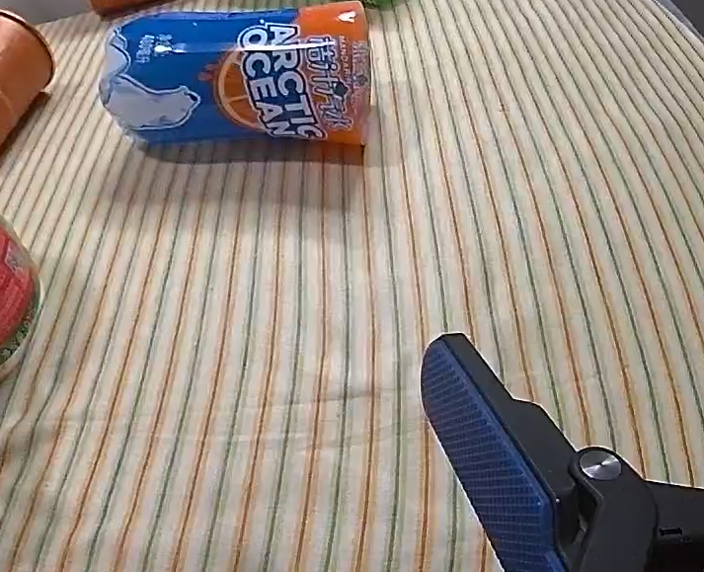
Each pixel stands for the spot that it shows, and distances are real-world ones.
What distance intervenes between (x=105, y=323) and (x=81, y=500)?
0.08m

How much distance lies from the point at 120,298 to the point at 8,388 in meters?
0.06

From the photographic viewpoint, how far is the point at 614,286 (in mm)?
222

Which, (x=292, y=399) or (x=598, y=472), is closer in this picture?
(x=598, y=472)

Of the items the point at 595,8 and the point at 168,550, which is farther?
the point at 595,8

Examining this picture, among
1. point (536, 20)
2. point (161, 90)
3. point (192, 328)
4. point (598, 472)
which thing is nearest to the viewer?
point (598, 472)

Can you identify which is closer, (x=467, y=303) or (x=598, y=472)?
(x=598, y=472)

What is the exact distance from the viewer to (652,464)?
179mm

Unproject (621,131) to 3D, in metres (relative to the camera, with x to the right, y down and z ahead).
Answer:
(0.135, -0.067, 0.270)

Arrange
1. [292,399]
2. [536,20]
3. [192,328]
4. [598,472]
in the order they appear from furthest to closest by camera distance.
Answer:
[536,20]
[192,328]
[292,399]
[598,472]

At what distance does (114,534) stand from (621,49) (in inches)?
13.48

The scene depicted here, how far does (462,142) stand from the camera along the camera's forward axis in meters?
0.28

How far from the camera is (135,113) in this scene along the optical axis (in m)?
0.26

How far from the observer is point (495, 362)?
8.16 inches

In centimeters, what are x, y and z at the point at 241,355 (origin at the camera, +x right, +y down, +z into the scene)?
(-3.9, 2.5, 21.8)

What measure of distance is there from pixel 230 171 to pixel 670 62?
0.835ft

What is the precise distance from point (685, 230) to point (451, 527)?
0.15 metres

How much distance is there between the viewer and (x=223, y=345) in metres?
0.22

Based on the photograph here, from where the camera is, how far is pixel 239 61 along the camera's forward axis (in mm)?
242

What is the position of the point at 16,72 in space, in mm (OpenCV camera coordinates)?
(-189, -119, 291)

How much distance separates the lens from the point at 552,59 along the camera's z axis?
30.9 cm

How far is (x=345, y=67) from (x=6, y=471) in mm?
205

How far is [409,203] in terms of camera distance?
25.7 centimetres
